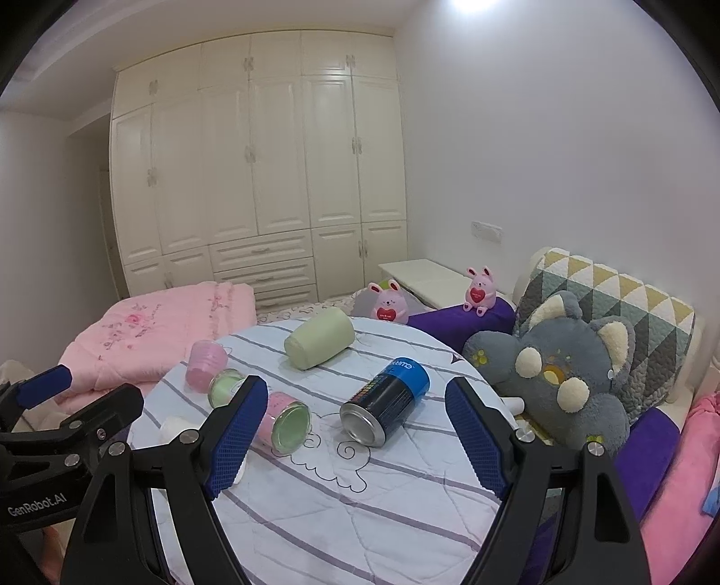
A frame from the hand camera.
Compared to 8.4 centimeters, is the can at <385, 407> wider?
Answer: no
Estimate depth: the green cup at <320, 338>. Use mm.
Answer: 439
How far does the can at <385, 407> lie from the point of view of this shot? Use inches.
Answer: 11.1
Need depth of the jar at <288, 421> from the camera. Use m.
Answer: 0.277
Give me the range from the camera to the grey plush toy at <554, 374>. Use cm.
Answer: 59.5
